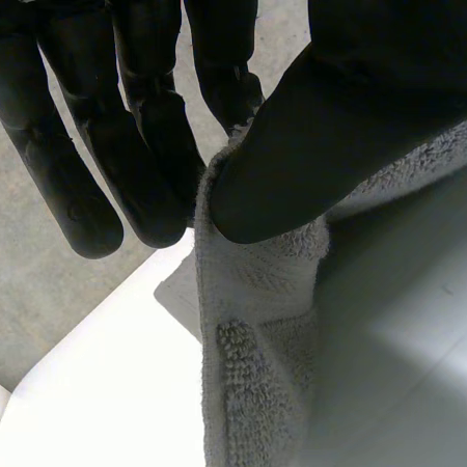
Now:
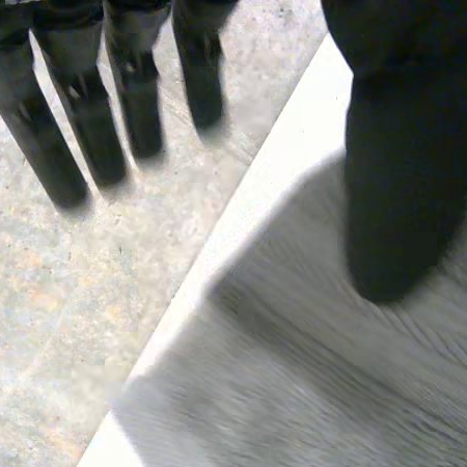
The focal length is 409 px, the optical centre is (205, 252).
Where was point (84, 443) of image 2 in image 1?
[52, 342]
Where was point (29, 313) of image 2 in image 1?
[40, 222]
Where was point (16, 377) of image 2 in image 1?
[14, 270]
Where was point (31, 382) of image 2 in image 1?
[25, 278]
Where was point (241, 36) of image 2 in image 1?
[280, 48]
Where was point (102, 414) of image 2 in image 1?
[73, 324]
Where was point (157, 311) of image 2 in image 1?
[143, 253]
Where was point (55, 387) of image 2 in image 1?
[43, 289]
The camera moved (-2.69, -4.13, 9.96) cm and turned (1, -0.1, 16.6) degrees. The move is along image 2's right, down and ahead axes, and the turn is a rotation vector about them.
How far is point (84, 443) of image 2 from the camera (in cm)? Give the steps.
Match in image 1: (52, 342)
Lens distortion: small
Without the rotation = (52, 342) rotated by (-1, 0.1, -16.6) degrees = (85, 389)
Parallax in y = 389 - 443 = -54 px
Pixels from centre = 389 - 252 = 137 px
Depth = (focal length · move down - pixels from centre · move ahead) / parallax = (409 · (-4.13) - 137 · 9.96) / (-54) = (-1689.17 - 1364.52) / (-54) = -3053.69 / (-54) = 56.5 cm
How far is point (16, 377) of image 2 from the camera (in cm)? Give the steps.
Match in image 1: (14, 270)
Lens distortion: small
Without the rotation = (14, 270) rotated by (-1, 0.1, -16.6) degrees = (29, 331)
Parallax in y = 331 - 377 = -46 px
Pixels from centre = 331 - 252 = 79 px
Depth = (focal length · move down - pixels from centre · move ahead) / parallax = (409 · (-4.13) - 79 · 9.96) / (-46) = (-1689.17 - 786.84) / (-46) = -2476.01 / (-46) = 53.8 cm
